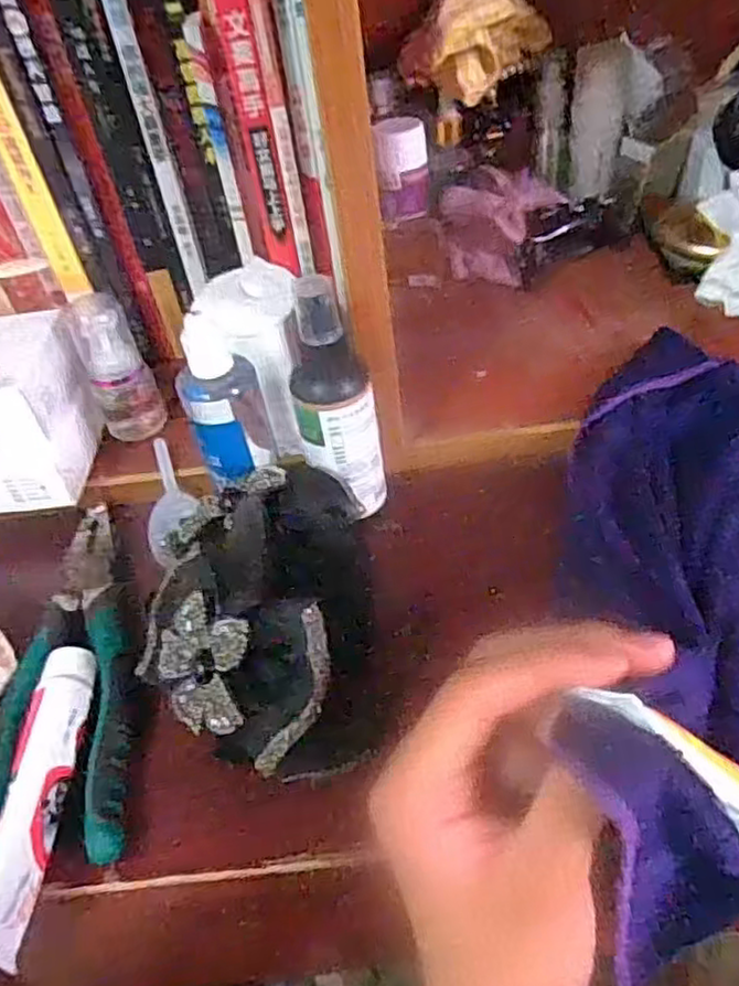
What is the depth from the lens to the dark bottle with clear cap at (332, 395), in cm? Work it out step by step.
Edges: (315, 273), (364, 517)
True size across the line of sight ≈ 11.9 cm
Size in the image = √((364 − 315)² + (517 − 273)²) = 249 px
Focal length ≈ 750 px
Depth = focal length × true size / size in the image = 750 × 11.9 / 249 = 35.8 cm
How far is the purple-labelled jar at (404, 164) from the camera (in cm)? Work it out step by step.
Edges: (396, 116), (407, 221)
True size across the line of sight ≈ 7.1 cm
Size in the image = √((407 − 396)² + (221 − 116)²) = 106 px
Depth = focal length × true size / size in the image = 750 × 7.1 / 106 = 50.2 cm
